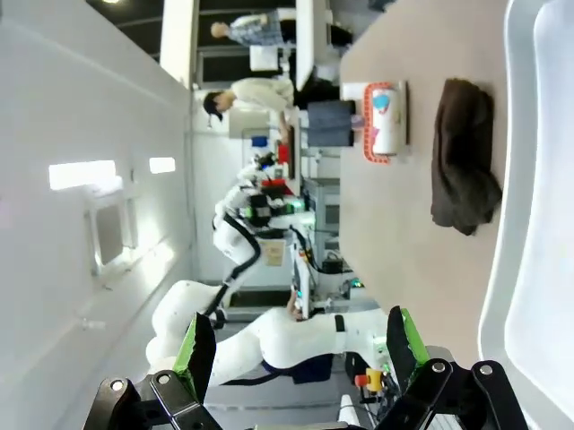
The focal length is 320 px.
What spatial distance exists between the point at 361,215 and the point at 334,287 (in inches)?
72.83

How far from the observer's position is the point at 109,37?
2.547 meters

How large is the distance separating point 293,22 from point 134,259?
3.305 metres

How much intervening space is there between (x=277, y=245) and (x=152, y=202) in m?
1.983

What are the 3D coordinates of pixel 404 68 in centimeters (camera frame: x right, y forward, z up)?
(20.0, 49.2, 26.0)

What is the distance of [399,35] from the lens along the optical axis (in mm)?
493

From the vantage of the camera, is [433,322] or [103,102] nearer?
[433,322]

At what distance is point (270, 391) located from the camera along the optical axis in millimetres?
3380

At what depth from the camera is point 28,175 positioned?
166.6 centimetres

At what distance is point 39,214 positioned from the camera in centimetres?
180.5

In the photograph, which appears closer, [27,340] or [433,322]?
[433,322]

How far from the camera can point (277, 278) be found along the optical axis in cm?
613.5

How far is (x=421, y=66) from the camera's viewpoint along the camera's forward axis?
43.5cm

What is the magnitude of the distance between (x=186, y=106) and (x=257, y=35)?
2.687 m

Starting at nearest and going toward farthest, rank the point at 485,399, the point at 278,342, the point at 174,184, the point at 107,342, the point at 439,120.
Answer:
1. the point at 485,399
2. the point at 439,120
3. the point at 278,342
4. the point at 107,342
5. the point at 174,184

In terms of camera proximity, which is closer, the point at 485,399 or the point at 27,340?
the point at 485,399

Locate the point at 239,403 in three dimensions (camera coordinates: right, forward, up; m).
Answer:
(-0.538, 3.306, -2.068)

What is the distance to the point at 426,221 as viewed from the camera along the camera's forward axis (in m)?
0.465

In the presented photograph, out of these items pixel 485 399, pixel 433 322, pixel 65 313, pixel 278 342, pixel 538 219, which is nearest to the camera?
pixel 485 399

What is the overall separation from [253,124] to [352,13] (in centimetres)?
325.5

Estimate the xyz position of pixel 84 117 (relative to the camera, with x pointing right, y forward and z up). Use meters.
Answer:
(-1.738, 2.345, 0.891)

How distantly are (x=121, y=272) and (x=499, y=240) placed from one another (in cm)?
345.5

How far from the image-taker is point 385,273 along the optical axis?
0.640m
